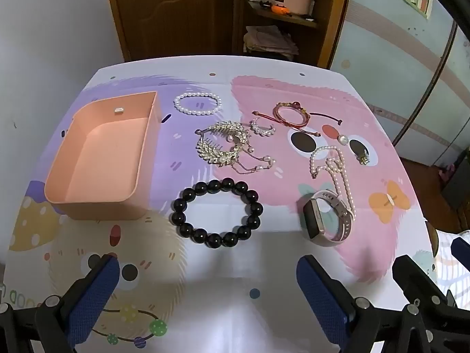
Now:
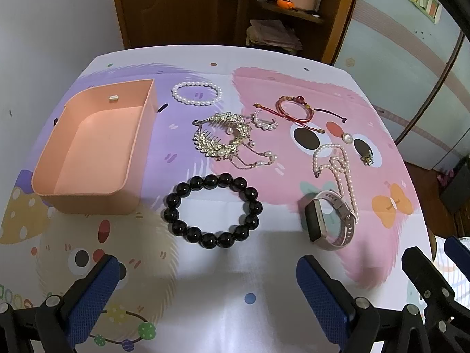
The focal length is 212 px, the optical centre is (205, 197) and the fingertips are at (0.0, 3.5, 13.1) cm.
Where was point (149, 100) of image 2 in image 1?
[153, 111]
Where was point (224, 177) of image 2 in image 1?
[226, 182]
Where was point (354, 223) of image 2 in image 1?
[351, 219]
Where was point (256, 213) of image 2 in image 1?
[258, 214]
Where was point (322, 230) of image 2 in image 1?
[320, 227]
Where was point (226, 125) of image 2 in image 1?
[226, 133]
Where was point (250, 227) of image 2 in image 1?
[252, 227]
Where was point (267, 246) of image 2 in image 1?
[268, 245]
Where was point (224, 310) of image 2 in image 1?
[230, 306]
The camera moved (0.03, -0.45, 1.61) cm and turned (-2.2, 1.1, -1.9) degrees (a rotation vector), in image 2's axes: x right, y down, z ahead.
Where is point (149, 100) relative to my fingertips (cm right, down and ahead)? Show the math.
Match in image 1: (153, 111)
Lens distortion: too large to triangulate
Depth by eye ≈ 23.5 cm
Right of the camera ≈ -7.0 cm
Down from the camera ≈ -12.0 cm
Offset = (right, down, depth) − fingertips = (-7.0, -12.0, 23.5) − (0.0, 3.5, 13.1) = (-7.0, -15.5, 10.4) cm
Between the fingers? no
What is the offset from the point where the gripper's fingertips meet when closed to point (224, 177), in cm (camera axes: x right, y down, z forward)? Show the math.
Match in image 1: (226, 182)
Lens distortion: small
With the camera's turn undone = (226, 182) rotated by (2.2, -1.1, 1.9) degrees = (223, 174)
Parallax in y = 174 − 177 = -3 px, too small to triangulate
Depth by eye ≈ 21.9 cm
Right of the camera = (x − centre x) × depth / focal length = (224 − 205) × 21.9 / 212 = 2.0 cm
Down from the camera = (y − centre y) × depth / focal length = (177 − 197) × 21.9 / 212 = -2.1 cm
Offset = (right, down, depth) − fingertips = (2.0, -2.1, 21.9) − (0.0, 3.5, 13.1) = (2.0, -5.6, 8.8) cm
Between the fingers? no
